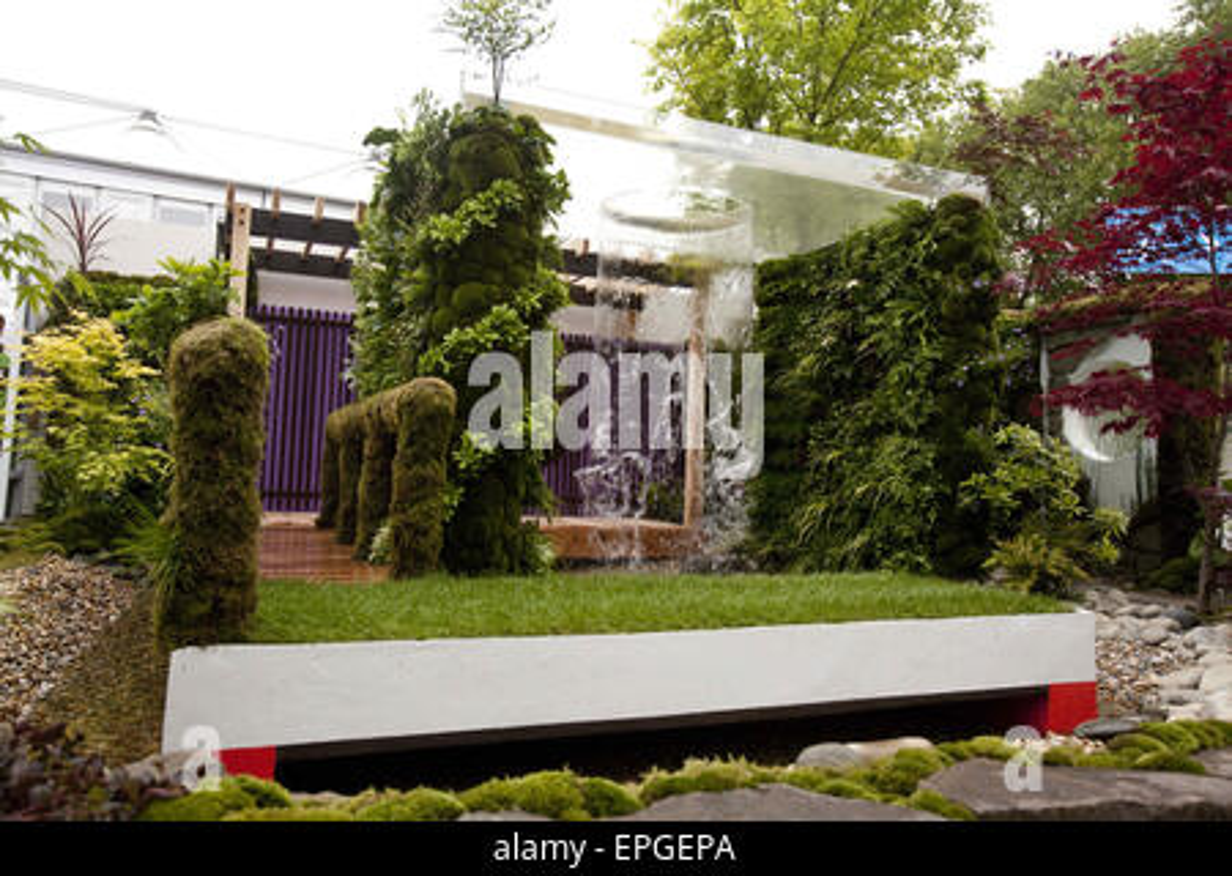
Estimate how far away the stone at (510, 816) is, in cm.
190.1
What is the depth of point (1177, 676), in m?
4.602
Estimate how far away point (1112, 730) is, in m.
3.391
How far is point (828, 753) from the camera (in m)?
2.899
